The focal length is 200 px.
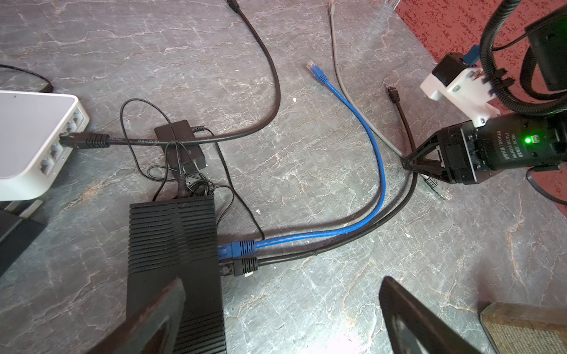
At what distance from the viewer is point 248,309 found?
0.623 feet

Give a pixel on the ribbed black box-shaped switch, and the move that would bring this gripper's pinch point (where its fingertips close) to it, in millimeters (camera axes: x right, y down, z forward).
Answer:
(175,245), offset (-87, 3, 72)

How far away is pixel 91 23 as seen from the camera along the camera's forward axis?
0.894 feet

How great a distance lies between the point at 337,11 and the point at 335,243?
0.508 meters

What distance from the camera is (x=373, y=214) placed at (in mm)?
262

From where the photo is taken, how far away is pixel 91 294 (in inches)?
6.48

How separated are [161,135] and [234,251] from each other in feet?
0.444

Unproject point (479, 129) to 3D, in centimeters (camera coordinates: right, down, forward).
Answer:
(23.2, -5.0, 23.3)

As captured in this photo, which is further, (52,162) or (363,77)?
(363,77)

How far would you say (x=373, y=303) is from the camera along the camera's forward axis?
8.83 inches

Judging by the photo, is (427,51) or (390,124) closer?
(390,124)

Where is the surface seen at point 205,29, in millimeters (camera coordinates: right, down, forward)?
(-126, -225, 329)

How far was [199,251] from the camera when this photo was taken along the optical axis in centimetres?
16.9

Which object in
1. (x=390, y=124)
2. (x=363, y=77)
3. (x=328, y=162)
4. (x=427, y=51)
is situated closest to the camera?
(x=328, y=162)

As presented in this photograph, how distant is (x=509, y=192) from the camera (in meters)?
0.375

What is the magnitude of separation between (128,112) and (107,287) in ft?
0.577

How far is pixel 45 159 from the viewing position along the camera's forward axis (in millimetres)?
165

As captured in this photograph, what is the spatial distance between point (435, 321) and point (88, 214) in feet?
0.857
